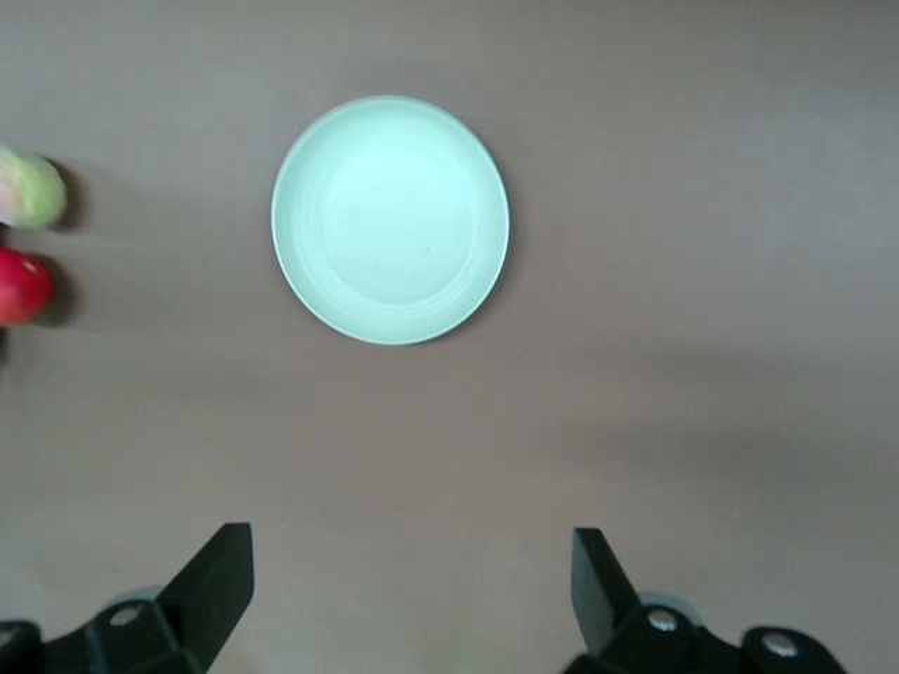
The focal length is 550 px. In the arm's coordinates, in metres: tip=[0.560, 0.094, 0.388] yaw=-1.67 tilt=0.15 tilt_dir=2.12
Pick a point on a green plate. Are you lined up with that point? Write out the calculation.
Green plate: pixel (391, 209)
Going straight down, the gripper lands at: (483, 319)
Gap right in the picture ≈ -0.089 m
Gap up in the picture ≈ 0.108 m
Picture right, in the arm's axes = (cos(yaw), sin(yaw)) = (cos(-1.67), sin(-1.67)) = (-0.099, -0.995)
Picture up, in the arm's axes = (-sin(yaw), cos(yaw)) = (0.995, -0.099)
Move = gap right × picture right + gap up × picture up = -0.089 × (-0.099, -0.995) + 0.108 × (0.995, -0.099) = (0.116, 0.078) m
Target = tip + move = (0.560, 0.094) + (0.116, 0.078) = (0.676, 0.172) m
Distance to move = √(0.116² + 0.078²) = 0.140 m
Lined up (within 0.02 m)? 0.140 ≥ 0.02, so no
